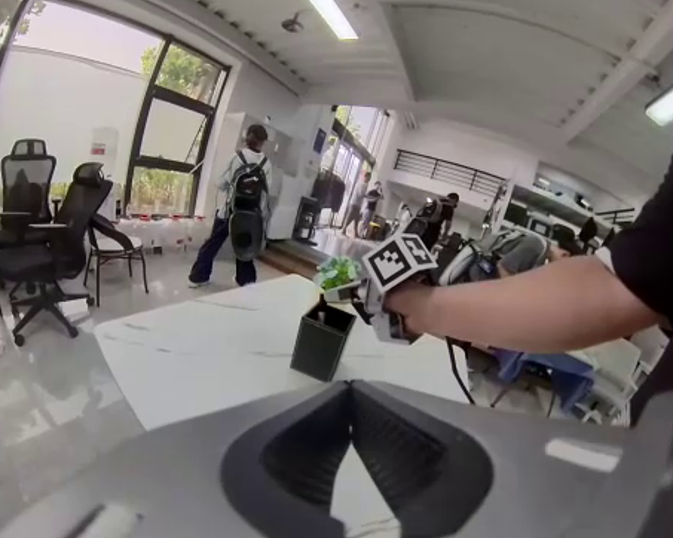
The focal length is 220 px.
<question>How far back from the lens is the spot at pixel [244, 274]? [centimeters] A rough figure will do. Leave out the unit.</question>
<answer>224</answer>
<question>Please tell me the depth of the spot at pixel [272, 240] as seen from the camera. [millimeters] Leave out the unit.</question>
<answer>3583</answer>
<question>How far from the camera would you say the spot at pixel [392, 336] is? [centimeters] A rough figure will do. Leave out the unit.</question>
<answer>33</answer>
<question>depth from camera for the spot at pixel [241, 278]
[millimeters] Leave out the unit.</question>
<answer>2251</answer>
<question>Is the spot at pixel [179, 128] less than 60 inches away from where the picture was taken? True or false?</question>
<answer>false</answer>
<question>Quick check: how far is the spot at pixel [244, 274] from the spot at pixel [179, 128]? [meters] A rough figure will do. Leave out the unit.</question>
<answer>2.08</answer>
